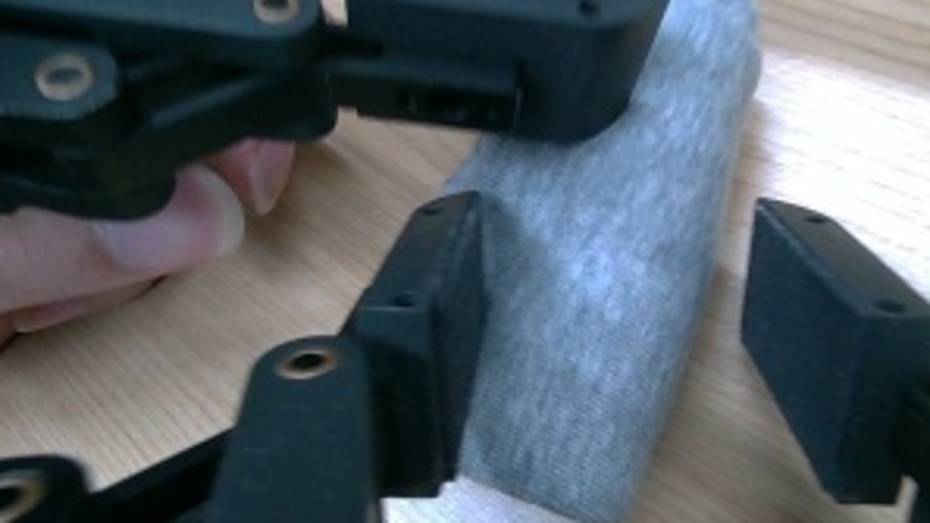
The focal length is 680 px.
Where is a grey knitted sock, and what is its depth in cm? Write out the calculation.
Pixel: (602, 205)
Edges: (485, 205), (713, 262)
Size in pixels = √((713 - 485)² + (262 - 205)²) = 235 px
Actual size ≈ 3.3 cm
Distance from the camera = focal length × actual size / size in pixels = 680 × 3.3 / 235 = 9.5 cm
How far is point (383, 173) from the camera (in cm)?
14.8
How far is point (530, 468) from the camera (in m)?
0.086
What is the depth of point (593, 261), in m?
0.089
